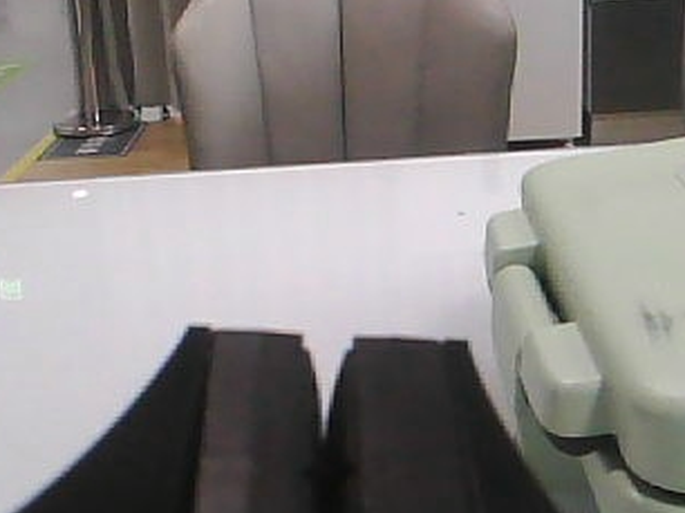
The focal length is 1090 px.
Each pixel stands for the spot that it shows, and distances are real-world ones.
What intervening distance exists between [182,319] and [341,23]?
1041mm

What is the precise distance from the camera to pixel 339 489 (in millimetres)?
92

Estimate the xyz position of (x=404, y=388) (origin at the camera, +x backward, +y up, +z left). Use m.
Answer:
(-0.104, -0.012, -0.006)

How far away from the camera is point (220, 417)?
99 millimetres

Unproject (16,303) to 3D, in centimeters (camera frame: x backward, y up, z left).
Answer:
(-70.4, -2.9, 20.7)

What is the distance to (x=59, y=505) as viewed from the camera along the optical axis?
8.3cm

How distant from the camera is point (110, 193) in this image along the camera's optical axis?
2.945 ft

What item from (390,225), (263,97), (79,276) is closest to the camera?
(79,276)

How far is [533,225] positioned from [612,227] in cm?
5.1

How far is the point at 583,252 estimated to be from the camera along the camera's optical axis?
460mm

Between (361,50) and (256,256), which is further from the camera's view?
(361,50)

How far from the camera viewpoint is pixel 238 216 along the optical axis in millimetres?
836

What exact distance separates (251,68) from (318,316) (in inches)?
39.14

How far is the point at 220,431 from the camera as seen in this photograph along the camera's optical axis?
9.7 centimetres

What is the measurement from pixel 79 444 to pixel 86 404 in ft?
0.133

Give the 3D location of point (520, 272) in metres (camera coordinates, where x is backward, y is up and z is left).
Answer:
(-0.497, -0.007, -0.080)

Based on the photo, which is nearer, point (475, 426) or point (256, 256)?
point (475, 426)

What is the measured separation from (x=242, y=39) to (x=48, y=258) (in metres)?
0.870

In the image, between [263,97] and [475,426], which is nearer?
[475,426]

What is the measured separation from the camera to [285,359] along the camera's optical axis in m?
0.110

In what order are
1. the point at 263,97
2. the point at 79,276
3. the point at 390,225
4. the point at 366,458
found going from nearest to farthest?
the point at 366,458, the point at 79,276, the point at 390,225, the point at 263,97

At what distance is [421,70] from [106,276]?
94.6 centimetres

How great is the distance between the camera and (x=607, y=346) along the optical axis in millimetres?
393
